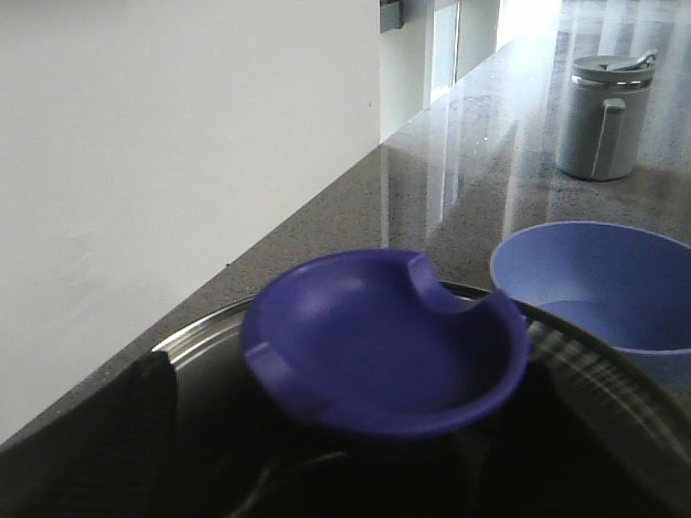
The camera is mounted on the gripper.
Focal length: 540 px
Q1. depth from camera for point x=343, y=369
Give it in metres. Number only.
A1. 0.126

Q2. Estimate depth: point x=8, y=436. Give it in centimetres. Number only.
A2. 33.9

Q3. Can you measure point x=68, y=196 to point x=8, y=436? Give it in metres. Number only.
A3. 0.151

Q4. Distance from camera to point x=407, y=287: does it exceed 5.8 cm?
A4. Yes.

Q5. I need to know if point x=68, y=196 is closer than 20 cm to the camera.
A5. No.

